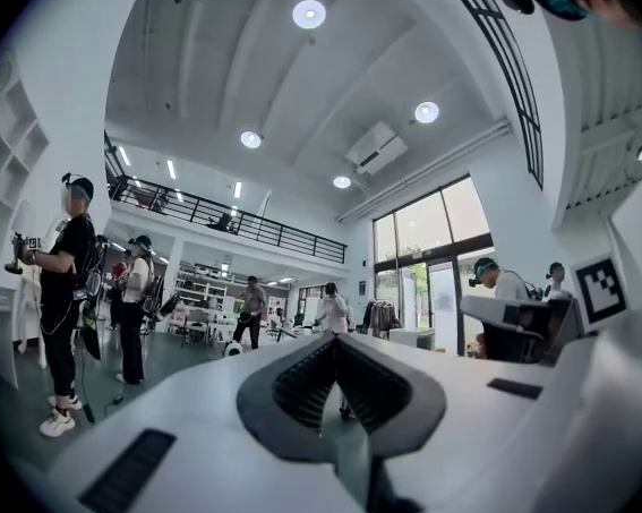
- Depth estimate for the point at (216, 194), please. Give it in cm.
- It's roughly 725.8 centimetres from the lens.
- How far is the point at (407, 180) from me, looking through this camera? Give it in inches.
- About 176.5 inches from the camera.
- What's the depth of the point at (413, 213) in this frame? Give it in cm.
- Maybe 482.7 centimetres.
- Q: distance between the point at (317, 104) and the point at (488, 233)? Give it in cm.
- Roughly 570.0 centimetres.
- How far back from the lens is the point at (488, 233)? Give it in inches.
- 113.1 inches, roughly.
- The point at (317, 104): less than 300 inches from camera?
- Yes.
